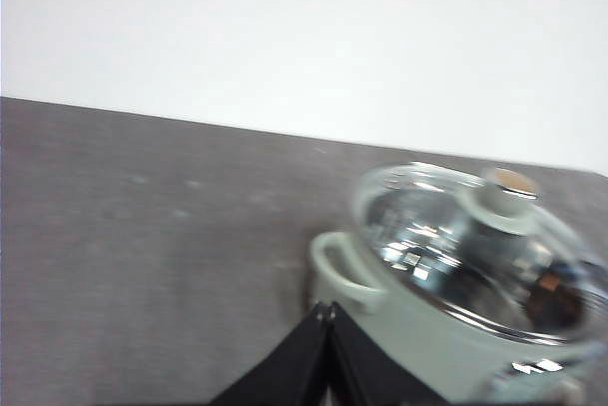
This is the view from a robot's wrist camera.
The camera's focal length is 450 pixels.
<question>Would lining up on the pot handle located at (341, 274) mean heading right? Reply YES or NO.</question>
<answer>YES</answer>
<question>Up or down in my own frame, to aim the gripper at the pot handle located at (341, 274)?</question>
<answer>Go down.</answer>
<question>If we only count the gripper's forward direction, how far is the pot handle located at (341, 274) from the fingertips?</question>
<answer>Roughly 0.191 metres ahead of the tips.</answer>
